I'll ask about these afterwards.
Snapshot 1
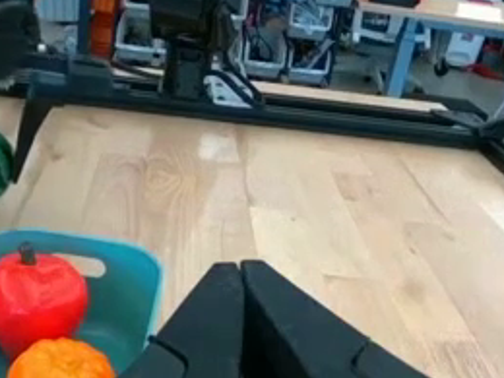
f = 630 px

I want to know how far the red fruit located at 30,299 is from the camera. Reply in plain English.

The camera is 12.8 in from the red fruit located at 30,299.

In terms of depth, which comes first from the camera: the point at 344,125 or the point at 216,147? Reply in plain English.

I'd say the point at 216,147.

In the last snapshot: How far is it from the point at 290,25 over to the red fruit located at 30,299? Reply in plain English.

Roughly 83.6 in.

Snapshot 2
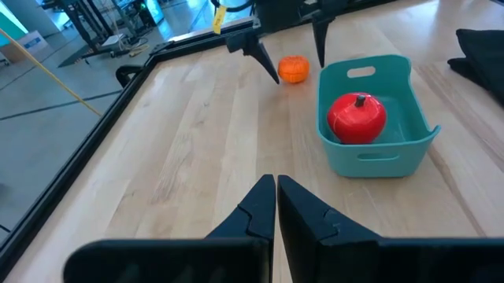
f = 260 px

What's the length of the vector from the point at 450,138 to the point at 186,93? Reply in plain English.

Roughly 16.6 in.

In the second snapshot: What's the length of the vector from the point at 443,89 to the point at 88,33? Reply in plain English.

I'd say 172.2 in.

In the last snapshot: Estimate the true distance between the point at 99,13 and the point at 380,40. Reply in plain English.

I get 160.5 in.

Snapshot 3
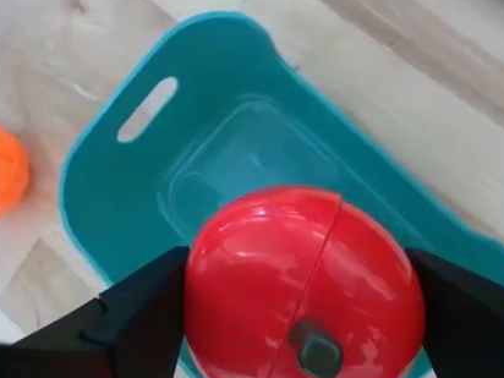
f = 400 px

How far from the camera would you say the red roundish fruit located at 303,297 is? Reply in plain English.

Roughly 2.9 in from the viewpoint.

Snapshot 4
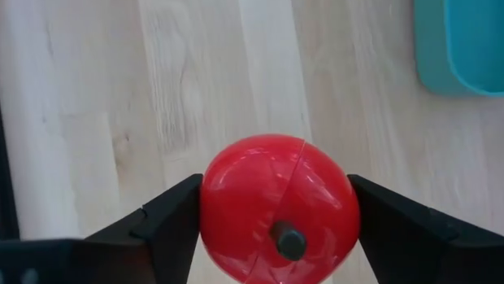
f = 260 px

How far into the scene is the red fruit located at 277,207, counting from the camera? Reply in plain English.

3.1 in, roughly.

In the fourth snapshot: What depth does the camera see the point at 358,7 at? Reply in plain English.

Roughly 8.6 in from the viewpoint.

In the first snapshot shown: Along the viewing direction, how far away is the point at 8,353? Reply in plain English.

It's roughly 13.3 in from the lens.

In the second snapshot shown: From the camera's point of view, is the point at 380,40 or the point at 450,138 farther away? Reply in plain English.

The point at 380,40 is further away.

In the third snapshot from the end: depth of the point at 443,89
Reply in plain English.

It's about 12.4 in away.

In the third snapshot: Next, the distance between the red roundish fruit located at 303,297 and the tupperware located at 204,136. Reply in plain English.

Close to 5.0 in.

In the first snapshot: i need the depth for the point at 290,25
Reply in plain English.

It's 91.6 in away.

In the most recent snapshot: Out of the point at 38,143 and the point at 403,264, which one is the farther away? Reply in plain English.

The point at 38,143 is further.

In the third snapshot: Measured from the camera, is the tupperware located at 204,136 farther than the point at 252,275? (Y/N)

Y.

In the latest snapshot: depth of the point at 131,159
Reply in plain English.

Maybe 9.6 in.

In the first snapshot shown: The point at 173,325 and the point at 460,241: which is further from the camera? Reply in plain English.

The farther one is the point at 460,241.

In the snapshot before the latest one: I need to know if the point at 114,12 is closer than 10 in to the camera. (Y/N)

Y.

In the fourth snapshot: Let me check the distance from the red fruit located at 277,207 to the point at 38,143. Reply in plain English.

Roughly 10.8 in in a straight line.

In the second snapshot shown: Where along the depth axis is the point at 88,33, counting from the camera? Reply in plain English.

It's 139.3 in away.

